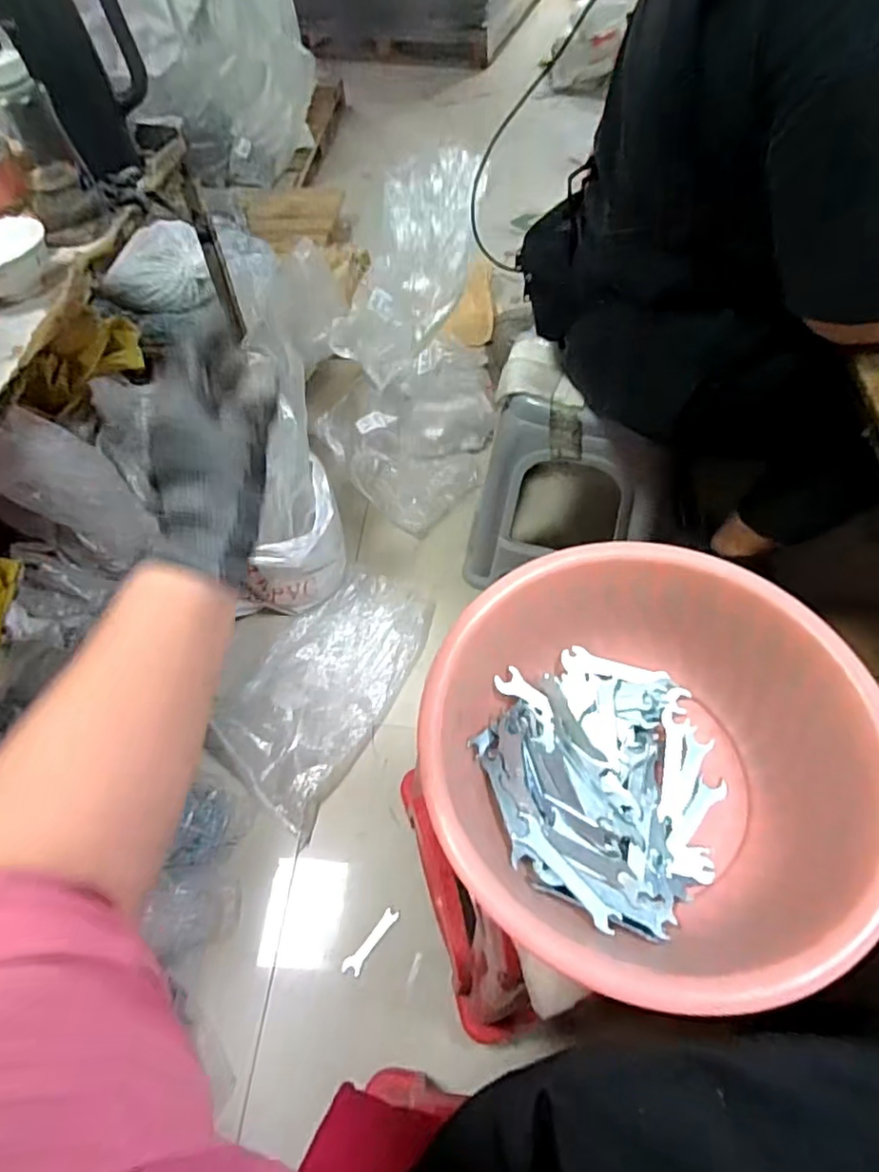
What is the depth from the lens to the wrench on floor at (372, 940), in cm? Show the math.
Opposite edges: (393, 908), (346, 975)
Real span across the view ≈ 13.1 cm
Apparent span = √((393 − 346)² + (975 − 908)²) = 82 px
Focal length ≈ 610 px
Depth = focal length × real span ÷ apparent span = 610 × 13.1 ÷ 82 = 97.5 cm
